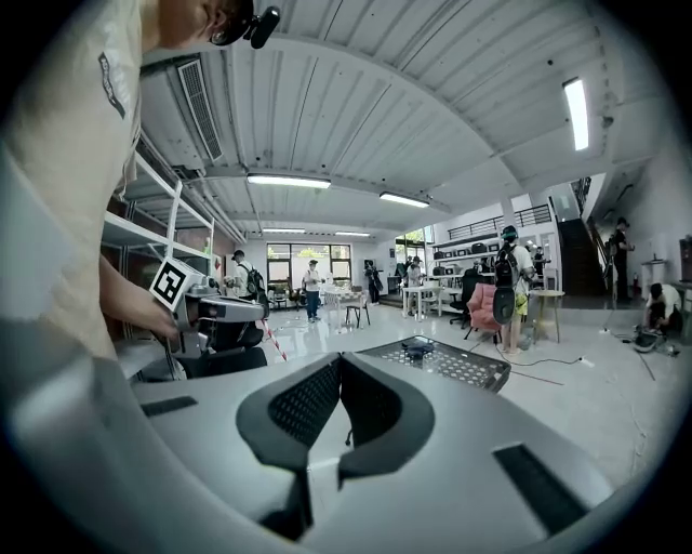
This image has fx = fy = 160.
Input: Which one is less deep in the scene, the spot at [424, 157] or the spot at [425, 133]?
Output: spot at [425, 133]
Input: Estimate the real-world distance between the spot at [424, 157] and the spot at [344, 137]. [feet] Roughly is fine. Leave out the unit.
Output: 4
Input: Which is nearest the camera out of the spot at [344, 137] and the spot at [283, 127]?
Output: spot at [283, 127]
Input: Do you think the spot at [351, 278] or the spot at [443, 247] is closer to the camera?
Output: spot at [443, 247]
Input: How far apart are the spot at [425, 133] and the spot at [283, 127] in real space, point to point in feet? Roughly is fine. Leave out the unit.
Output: 6
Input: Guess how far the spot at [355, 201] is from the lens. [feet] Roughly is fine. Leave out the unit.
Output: 11
